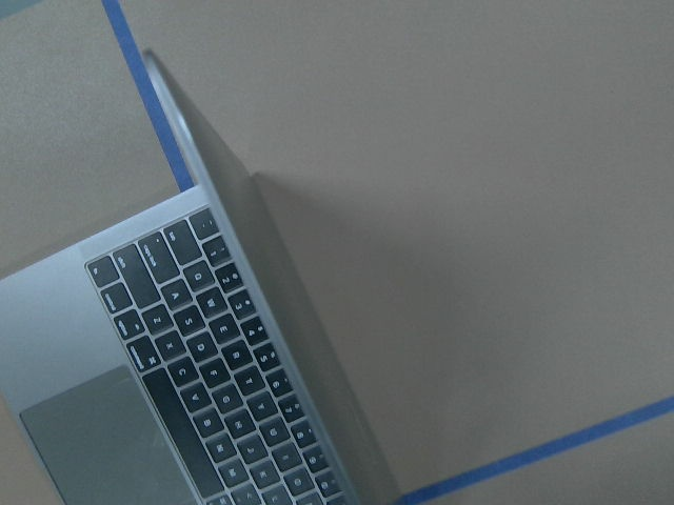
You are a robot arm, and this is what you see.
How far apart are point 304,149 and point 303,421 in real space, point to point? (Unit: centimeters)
about 16.7 centimeters

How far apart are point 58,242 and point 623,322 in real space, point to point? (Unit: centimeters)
about 37.0 centimeters

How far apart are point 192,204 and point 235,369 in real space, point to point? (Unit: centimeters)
about 10.2 centimeters

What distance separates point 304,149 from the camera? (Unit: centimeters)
about 31.1 centimeters

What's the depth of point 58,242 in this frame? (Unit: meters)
about 0.317 meters

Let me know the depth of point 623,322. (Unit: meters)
about 0.316 meters

